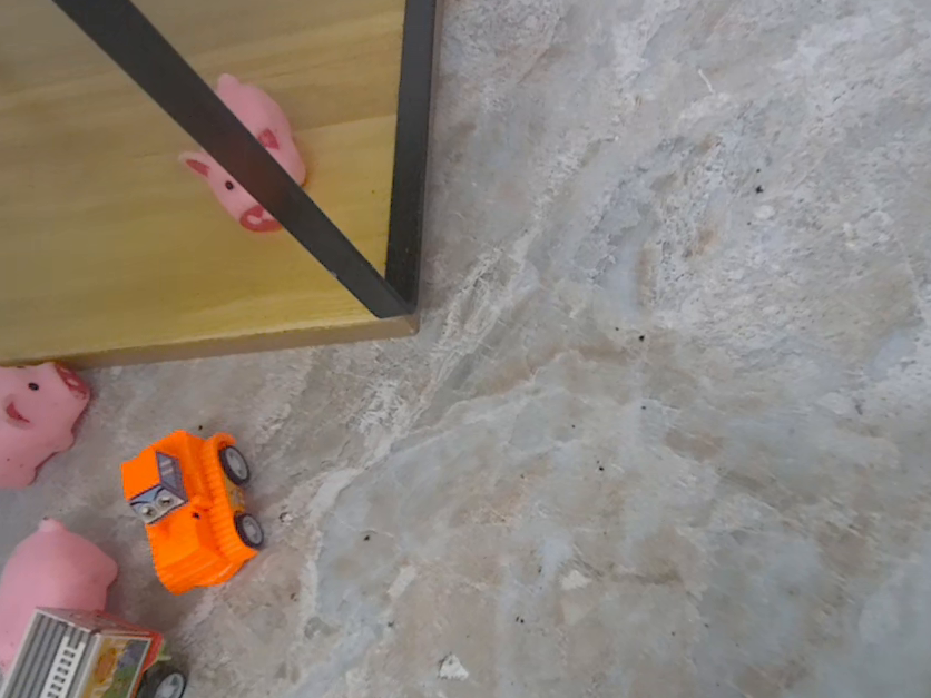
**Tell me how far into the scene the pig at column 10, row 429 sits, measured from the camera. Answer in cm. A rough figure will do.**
Maybe 25 cm.

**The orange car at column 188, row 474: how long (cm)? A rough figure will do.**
It measures roughly 5 cm.

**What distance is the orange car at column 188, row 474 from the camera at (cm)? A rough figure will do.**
I'd estimate 23 cm.

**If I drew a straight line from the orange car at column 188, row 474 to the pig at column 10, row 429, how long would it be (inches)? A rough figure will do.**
It's about 3 in.

